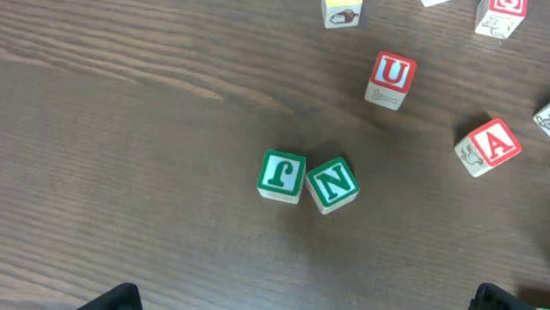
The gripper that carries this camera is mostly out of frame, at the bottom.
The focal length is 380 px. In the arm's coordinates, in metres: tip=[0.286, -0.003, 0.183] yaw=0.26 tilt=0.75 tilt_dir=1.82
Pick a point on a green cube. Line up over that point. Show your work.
Green cube: at (283, 169)
Where the gripper would land: (298, 294)
Gap right in the image: about -0.012 m
Gap up in the image: about 0.086 m
Image right, in the arm's axes = (cos(yaw), sin(yaw)) = (cos(0.26), sin(0.26)) = (0.966, 0.257)
Image up, in the arm's axes = (-sin(yaw), cos(yaw)) = (-0.257, 0.966)
Move = gap right * image right + gap up * image up = -0.012 * (0.966, 0.257) + 0.086 * (-0.257, 0.966) = (-0.034, 0.080) m
Goal = tip + move = (0.286, -0.003) + (-0.034, 0.080) = (0.252, 0.077) m
Length of the move = sqrt((-0.034)^2 + 0.080^2) = 0.087 m
Lined up before the move (within 0.02 m)? 0.087 >= 0.02, so no
